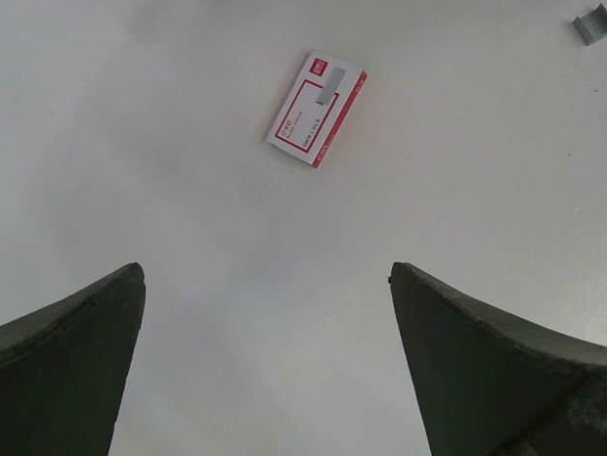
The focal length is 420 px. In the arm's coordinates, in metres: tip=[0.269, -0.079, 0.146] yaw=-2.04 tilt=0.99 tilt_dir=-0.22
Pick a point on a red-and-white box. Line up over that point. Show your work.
Red-and-white box: pixel (328, 83)
Going straight down, the gripper lands at: (342, 262)
Gap right in the image ≈ -0.006 m
Gap up in the image ≈ 0.117 m
Image right, in the arm's axes = (cos(yaw), sin(yaw)) = (cos(-2.04), sin(-2.04)) = (-0.452, -0.892)
Image up, in the arm's axes = (-sin(yaw), cos(yaw)) = (0.892, -0.452)
Move = gap right * image right + gap up * image up = -0.006 * (-0.452, -0.892) + 0.117 * (0.892, -0.452) = (0.107, -0.048) m
New position = tip + move = (0.269, -0.079) + (0.107, -0.048) = (0.376, -0.127) m
Distance to move = sqrt(0.107^2 + (-0.048)^2) = 0.117 m
Lined up before moving (within 0.02 m)? 0.117 >= 0.02, so no
